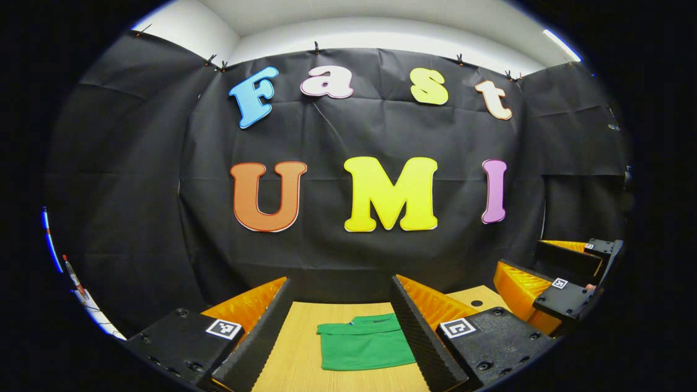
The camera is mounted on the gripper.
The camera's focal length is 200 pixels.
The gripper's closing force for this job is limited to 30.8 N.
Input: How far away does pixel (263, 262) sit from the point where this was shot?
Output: Depth: 65.2cm.
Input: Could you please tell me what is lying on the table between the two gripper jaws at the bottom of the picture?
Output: It is a folded piece of green cloth.
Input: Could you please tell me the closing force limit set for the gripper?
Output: The closing force limit is 30.8 N.
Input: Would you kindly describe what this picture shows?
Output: A fisheye view shows gripper jaws over a wooden table with folded fabric on it, in front of a dark curtain decorated with large colourful letters.
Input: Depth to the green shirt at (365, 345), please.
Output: The depth is 39.4cm.
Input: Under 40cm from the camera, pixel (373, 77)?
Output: Nope.
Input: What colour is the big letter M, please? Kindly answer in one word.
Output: Yellow
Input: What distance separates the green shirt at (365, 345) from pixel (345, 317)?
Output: roughly 16.7cm
